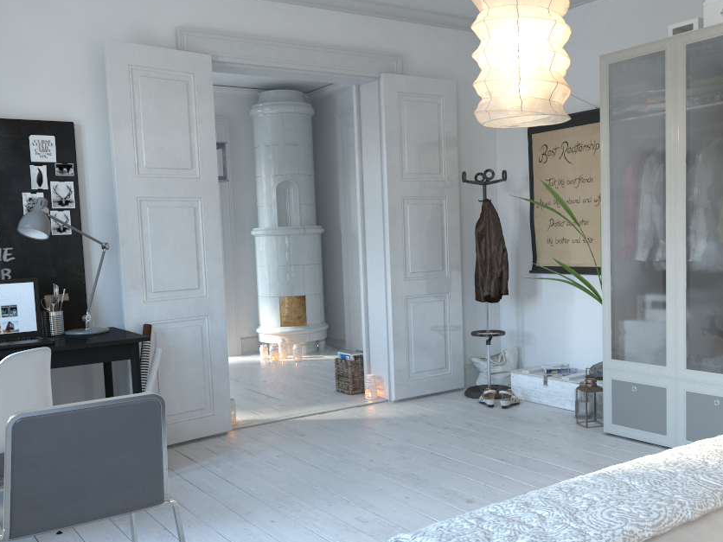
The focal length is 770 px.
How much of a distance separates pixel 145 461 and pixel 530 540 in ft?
3.93

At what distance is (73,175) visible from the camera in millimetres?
4307

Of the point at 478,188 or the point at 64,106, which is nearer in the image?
the point at 64,106

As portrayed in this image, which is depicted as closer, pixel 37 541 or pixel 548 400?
pixel 37 541

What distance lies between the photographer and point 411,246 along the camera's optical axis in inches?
220

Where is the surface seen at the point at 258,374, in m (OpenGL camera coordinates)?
(-0.94, -0.94, -6.94)

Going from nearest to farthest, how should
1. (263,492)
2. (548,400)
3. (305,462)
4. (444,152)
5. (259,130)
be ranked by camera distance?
(263,492), (305,462), (548,400), (444,152), (259,130)

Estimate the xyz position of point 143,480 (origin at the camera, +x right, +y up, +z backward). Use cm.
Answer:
(-64, -61, -222)

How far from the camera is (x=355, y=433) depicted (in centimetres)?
471

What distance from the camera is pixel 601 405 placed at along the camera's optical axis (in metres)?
4.63

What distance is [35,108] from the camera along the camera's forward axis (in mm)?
4250

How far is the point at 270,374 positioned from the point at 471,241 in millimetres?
2244

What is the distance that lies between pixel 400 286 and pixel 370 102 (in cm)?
135

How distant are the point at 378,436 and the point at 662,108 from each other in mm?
4449

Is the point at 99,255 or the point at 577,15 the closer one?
the point at 99,255

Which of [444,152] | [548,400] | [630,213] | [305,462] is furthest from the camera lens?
[630,213]

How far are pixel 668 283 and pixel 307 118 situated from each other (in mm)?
4827

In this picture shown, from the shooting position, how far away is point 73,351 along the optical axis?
367 centimetres

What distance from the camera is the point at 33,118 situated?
4.24 metres

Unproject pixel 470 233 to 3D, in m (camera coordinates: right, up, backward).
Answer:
(0.85, 0.29, -6.01)

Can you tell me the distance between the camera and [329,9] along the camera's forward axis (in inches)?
208

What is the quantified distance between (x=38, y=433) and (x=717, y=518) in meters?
1.68

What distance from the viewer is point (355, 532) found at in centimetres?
311
